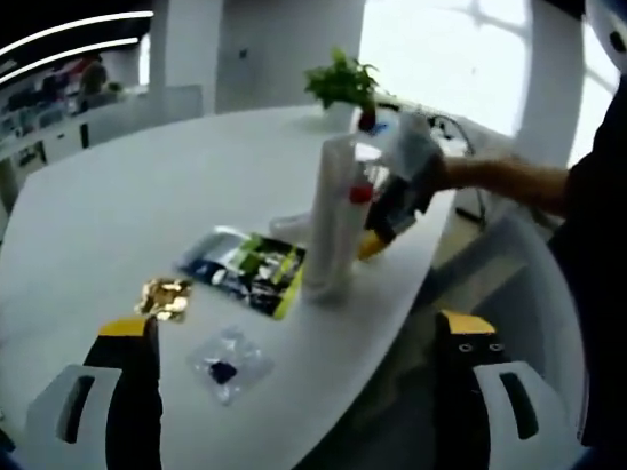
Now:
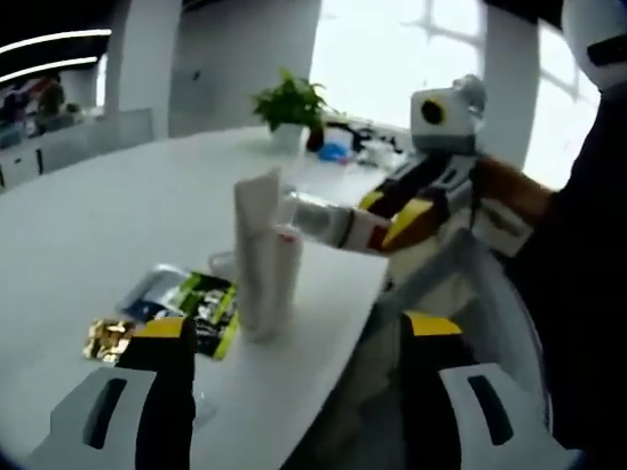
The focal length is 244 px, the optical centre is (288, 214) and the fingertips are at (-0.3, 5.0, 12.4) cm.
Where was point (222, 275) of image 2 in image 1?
[284, 238]
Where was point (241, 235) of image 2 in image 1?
[323, 194]
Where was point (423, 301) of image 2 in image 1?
[475, 274]
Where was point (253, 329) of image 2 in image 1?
[318, 289]
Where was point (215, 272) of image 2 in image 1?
[276, 236]
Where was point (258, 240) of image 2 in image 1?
[337, 199]
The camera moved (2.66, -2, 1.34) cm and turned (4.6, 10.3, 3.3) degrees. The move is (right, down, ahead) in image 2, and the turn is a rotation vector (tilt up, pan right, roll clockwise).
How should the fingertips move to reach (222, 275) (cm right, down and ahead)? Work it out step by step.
Same point in image 1: (284, 238)
Lens distortion: too large to triangulate
Estimated depth: about 32.4 cm
Right of the camera: about -9.2 cm
Down from the camera: about 8.5 cm
From the fingertips = (right, down, depth) - fingertips = (-9.2, 8.5, 32.4) - (-0.3, 5.0, 12.4) = (-8.9, 3.5, 20.0) cm
Would closing now pinch that exact spot? no
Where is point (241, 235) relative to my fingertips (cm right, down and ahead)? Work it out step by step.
Same point in image 1: (323, 194)
Lens distortion: small
Without the rotation = (323, 194) rotated by (-4.6, -10.3, -3.3) degrees = (278, 213)
Disparity in x = 278 - 241 = 37 px
Pixels from centre = 278 - 288 = -10 px
Depth = (focal length * move right - pixels from centre * move ahead) / disparity = (244 * 2.66 - (-10) * 1.34) / 37 = (649.04 - (-13.4)) / 37 = 662.44 / 37 = 17.9 cm
Right of the camera = (x - centre x) * depth / focal length = (241 - 288) * 17.9 / 244 = -3.4 cm
Down from the camera = (y - centre y) * depth / focal length = (235 - 214) * 17.9 / 244 = 1.5 cm
From the fingertips = (right, down, depth) - fingertips = (-3.4, 1.5, 17.9) - (-0.3, 5.0, 12.4) = (-3.1, -3.5, 5.5) cm
Would closing now pinch that exact spot? no
